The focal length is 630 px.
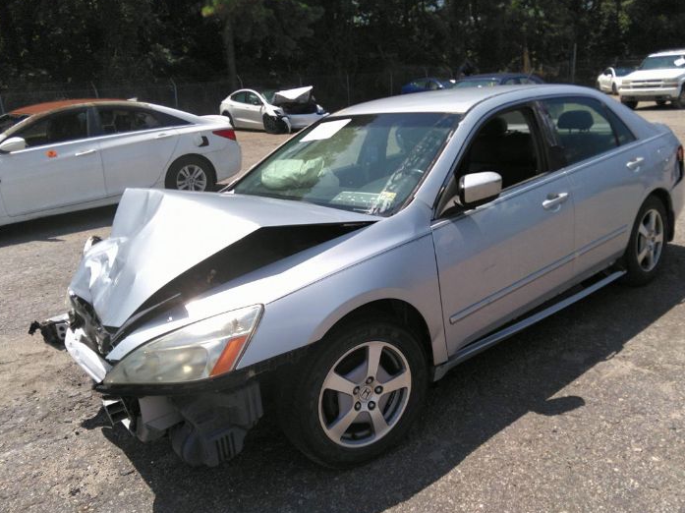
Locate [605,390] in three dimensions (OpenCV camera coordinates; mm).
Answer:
(1451, 739, 3436)

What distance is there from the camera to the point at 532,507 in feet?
8.52

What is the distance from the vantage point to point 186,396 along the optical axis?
253 cm

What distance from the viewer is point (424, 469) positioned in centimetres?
289

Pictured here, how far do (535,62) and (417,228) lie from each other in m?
41.6

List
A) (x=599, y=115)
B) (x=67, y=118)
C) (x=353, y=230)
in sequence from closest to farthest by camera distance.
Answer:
(x=353, y=230), (x=599, y=115), (x=67, y=118)

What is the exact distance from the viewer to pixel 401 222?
3111mm

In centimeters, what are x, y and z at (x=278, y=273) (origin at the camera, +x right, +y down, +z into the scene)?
(-28, 8, 279)

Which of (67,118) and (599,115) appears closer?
(599,115)

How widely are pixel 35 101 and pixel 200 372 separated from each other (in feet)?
74.3

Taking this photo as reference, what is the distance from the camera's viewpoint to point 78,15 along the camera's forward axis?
23.7 m

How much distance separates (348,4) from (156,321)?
99.8ft

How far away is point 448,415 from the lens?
3317 millimetres

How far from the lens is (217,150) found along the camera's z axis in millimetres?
9259

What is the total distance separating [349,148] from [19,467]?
97.4 inches

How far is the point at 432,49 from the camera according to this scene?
116 ft

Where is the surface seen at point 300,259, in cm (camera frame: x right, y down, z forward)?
(-19, 2, 287)

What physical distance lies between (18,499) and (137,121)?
21.7 ft

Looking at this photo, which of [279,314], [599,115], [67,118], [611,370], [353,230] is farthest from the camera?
[67,118]

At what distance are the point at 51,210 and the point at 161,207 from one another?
5.27 m

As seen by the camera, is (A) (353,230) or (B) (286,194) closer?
(A) (353,230)

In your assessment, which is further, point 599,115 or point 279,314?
point 599,115

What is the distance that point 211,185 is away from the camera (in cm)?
936
